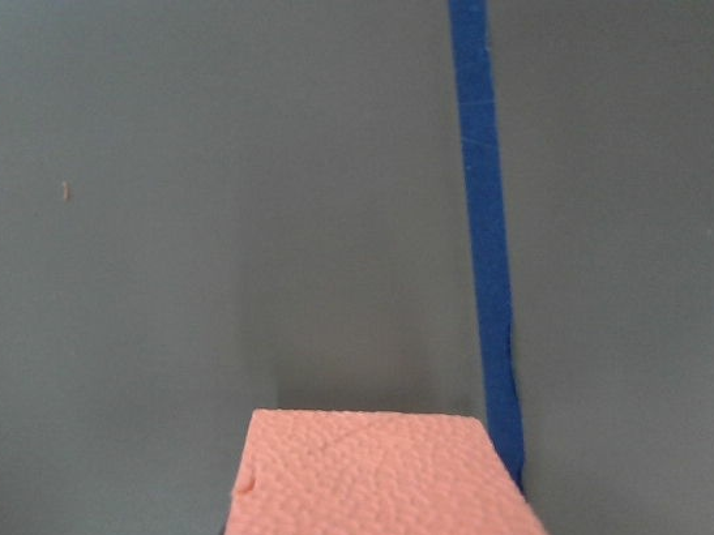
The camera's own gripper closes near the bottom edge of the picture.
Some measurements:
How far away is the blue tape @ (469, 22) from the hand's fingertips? 0.139 m
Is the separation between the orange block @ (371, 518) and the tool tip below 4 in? yes
